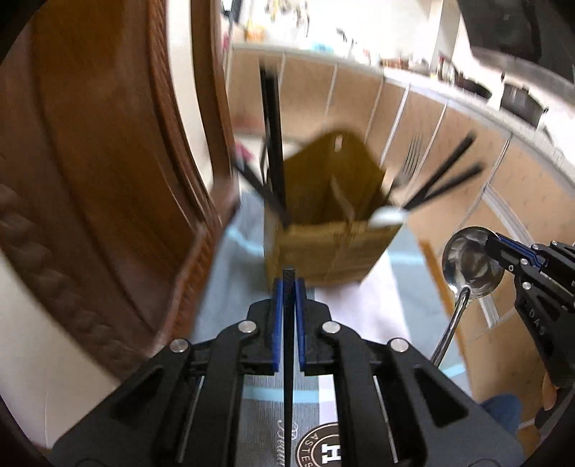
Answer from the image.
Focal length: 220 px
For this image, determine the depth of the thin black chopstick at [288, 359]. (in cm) 10.6 centimeters
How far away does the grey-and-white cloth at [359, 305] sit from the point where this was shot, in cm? 27.7 centimeters
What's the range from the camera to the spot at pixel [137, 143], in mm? 104 millimeters
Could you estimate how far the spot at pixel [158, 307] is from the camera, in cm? 12.9 centimeters
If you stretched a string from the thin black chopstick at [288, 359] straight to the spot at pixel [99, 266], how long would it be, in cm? 11.0 centimeters
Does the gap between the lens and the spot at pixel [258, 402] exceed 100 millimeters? yes
